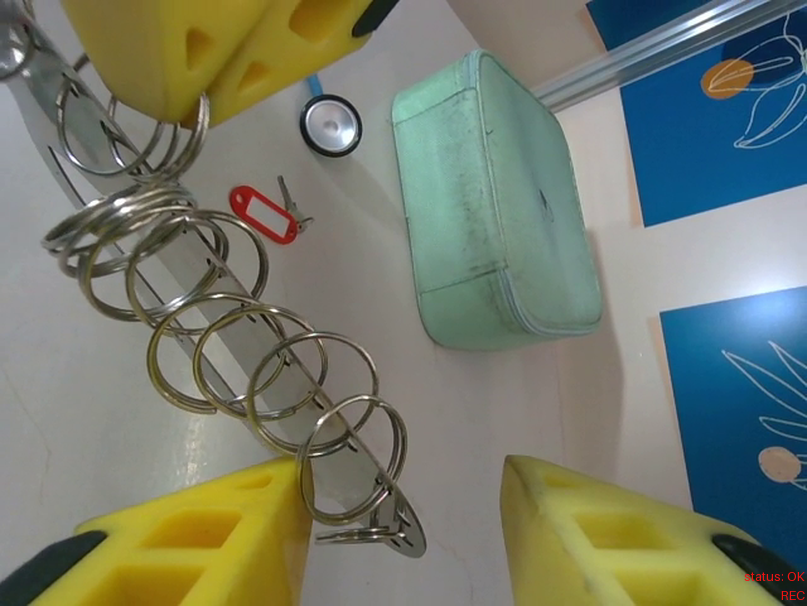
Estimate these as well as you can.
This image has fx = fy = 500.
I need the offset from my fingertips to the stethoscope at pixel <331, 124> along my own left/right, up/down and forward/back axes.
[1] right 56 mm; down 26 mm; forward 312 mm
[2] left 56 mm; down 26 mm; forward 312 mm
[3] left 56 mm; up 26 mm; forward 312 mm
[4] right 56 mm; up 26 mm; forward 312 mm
[3]
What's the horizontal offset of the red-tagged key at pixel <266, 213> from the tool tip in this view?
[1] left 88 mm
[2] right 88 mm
[1]
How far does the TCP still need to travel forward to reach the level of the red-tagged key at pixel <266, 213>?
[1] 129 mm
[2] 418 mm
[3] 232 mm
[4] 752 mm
[3]
